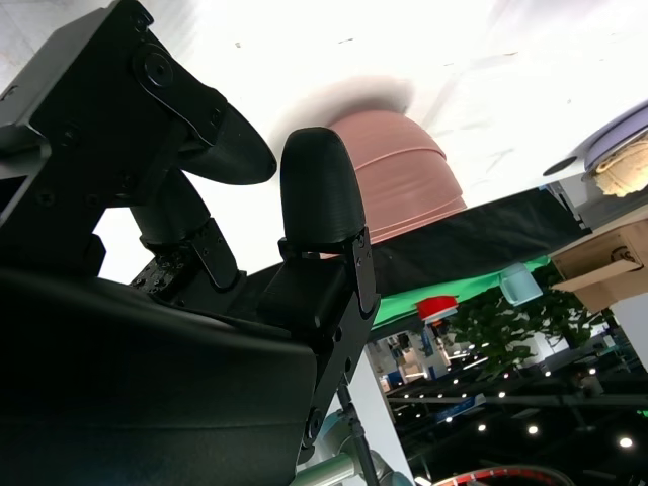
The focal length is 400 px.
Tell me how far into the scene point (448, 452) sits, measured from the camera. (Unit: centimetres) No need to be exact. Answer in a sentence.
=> It's roughly 527 centimeters from the lens.
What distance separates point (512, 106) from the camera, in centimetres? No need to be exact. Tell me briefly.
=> Approximately 42 centimeters.
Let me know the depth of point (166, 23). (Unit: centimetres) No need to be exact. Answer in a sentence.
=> I'd say 19 centimeters.
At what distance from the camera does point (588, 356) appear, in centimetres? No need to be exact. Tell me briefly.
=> Depth: 501 centimeters.
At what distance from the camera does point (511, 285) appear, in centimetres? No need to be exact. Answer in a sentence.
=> It's 99 centimeters away.
